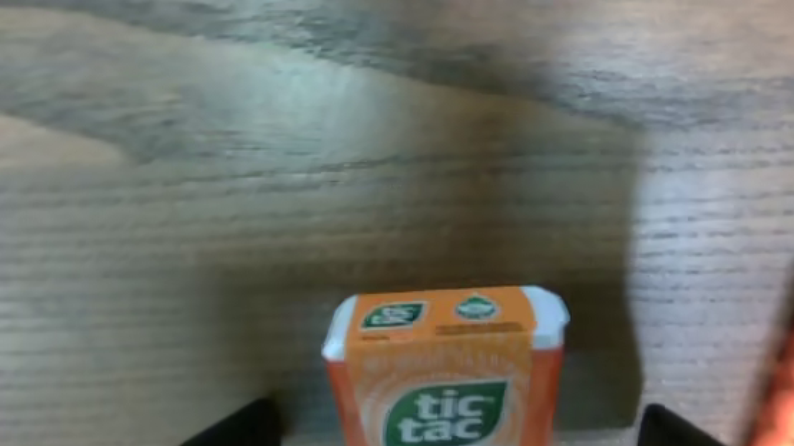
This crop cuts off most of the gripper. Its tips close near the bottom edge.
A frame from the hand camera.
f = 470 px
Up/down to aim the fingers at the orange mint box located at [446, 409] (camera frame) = Up.
